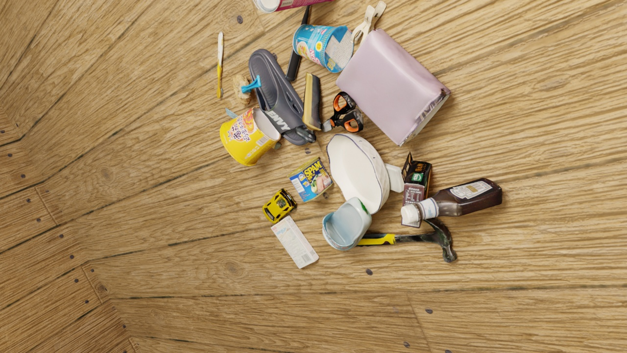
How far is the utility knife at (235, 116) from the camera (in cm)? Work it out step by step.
Edges: (225, 111), (280, 148)
Physical size parallel to the image plane ≈ 18.8 cm
Apparent size = √((280 − 225)² + (148 − 111)²) = 66 px
Focal length ≈ 450 px
Distance = focal length × physical size ÷ apparent size = 450 × 18.8 ÷ 66 = 128.2 cm
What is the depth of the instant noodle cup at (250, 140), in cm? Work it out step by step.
Edges: (228, 153), (269, 119)
Physical size parallel to the image plane ≈ 14.0 cm
Apparent size = √((269 − 228)² + (153 − 119)²) = 53 px
Distance = focal length × physical size ÷ apparent size = 450 × 14.0 ÷ 53 = 118.9 cm
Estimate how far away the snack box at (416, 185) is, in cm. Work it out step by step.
Edges: (418, 161), (408, 225)
Physical size parallel to the image plane ≈ 14.1 cm
Apparent size = √((418 − 408)² + (225 − 161)²) = 65 px
Distance = focal length × physical size ÷ apparent size = 450 × 14.1 ÷ 65 = 97.6 cm
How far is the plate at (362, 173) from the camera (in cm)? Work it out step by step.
Edges: (334, 135), (378, 211)
Physical size parallel to the image plane ≈ 20.4 cm
Apparent size = √((378 − 334)² + (211 − 135)²) = 88 px
Distance = focal length × physical size ÷ apparent size = 450 × 20.4 ÷ 88 = 104.3 cm
